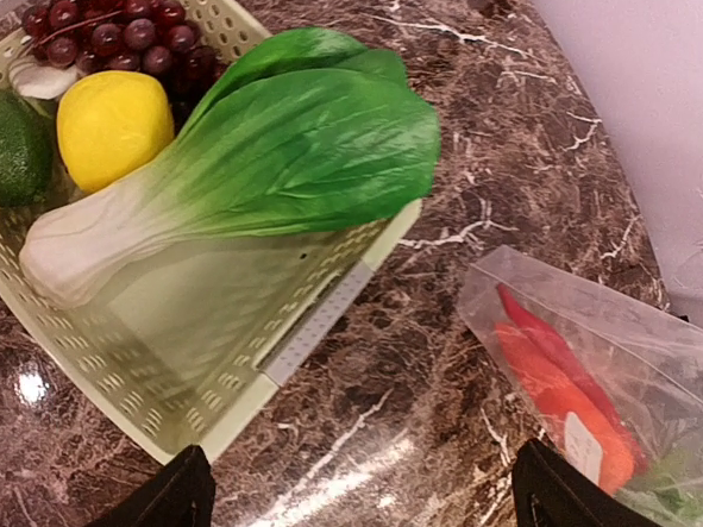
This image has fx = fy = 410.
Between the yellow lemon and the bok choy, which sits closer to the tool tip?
The bok choy
